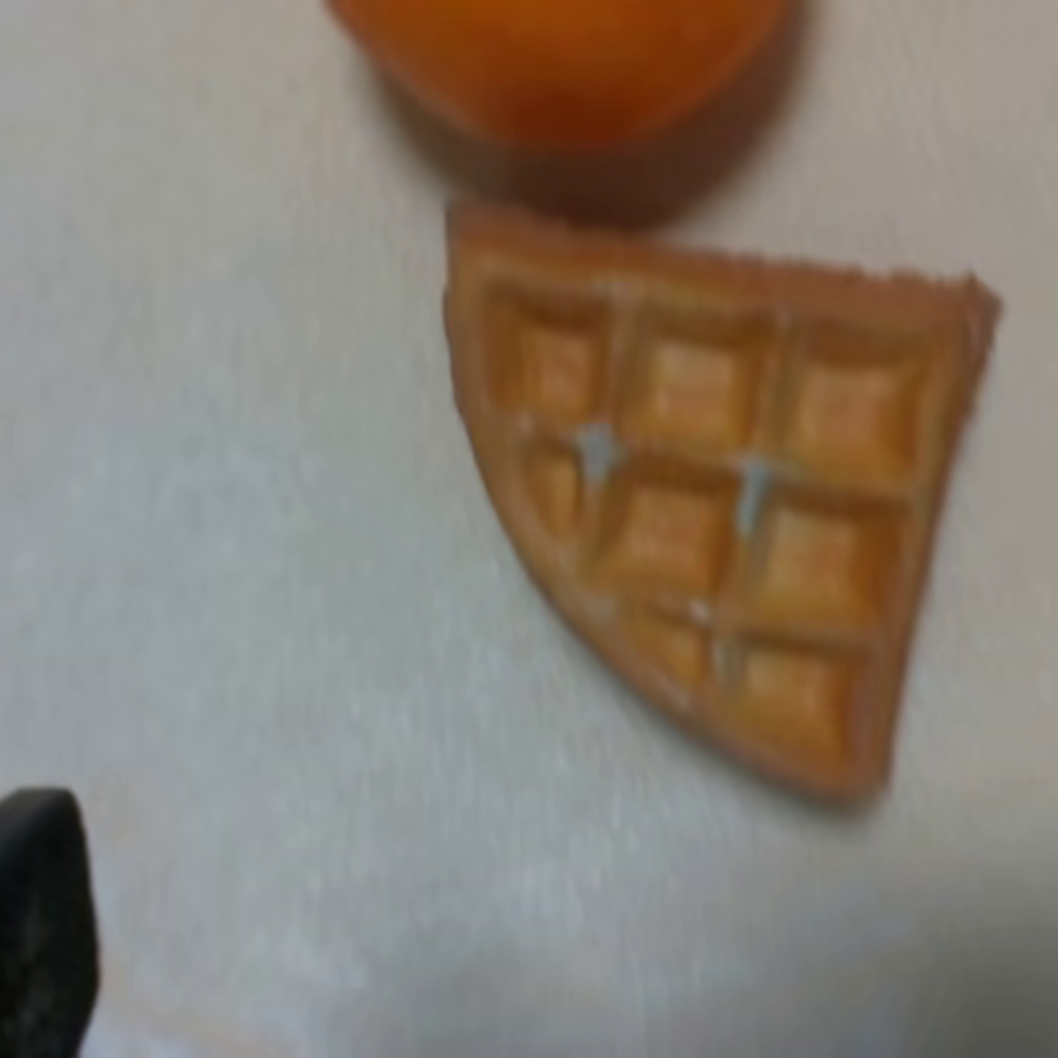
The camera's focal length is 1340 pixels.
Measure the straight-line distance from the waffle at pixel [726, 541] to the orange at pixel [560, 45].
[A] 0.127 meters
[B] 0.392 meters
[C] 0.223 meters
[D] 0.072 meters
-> D
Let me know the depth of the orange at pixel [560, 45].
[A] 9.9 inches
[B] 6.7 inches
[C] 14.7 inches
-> B
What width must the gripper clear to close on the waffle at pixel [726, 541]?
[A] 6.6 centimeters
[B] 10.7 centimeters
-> A
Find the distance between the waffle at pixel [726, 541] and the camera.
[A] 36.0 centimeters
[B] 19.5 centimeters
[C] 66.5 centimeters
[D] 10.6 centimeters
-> B
